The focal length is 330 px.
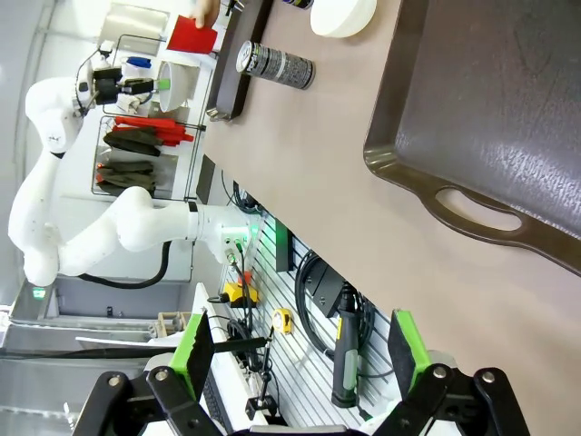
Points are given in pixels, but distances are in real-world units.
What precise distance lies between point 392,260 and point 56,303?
4.910 m

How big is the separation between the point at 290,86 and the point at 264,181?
19.0 cm

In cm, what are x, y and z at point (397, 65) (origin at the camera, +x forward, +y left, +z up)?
(31.3, -11.4, 17.0)

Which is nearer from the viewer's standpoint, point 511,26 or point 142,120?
point 511,26

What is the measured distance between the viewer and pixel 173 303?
177.50 inches

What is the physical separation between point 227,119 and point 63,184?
3.792m

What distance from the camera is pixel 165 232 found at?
34.72 inches

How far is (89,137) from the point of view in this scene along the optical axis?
3.389m

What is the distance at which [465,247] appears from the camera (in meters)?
0.258

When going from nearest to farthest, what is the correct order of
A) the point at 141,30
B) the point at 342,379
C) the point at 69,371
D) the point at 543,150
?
1. the point at 543,150
2. the point at 342,379
3. the point at 69,371
4. the point at 141,30

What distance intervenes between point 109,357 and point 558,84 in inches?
28.98

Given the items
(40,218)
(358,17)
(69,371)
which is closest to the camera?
(358,17)

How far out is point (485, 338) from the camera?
22.8 centimetres

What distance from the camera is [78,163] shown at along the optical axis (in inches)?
135.64

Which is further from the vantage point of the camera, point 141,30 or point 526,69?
point 141,30

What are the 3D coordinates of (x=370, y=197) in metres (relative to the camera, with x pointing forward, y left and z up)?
(0.367, -0.091, 0.031)

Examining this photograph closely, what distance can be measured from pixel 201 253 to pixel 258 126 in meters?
3.893

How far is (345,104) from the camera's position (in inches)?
16.54

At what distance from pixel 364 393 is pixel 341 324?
146 millimetres

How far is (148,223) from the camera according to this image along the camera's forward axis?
2.735 ft

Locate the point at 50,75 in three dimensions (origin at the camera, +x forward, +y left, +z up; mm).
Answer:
(2881, 2870, 1769)

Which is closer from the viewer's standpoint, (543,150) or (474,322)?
(543,150)

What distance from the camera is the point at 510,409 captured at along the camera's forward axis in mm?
68
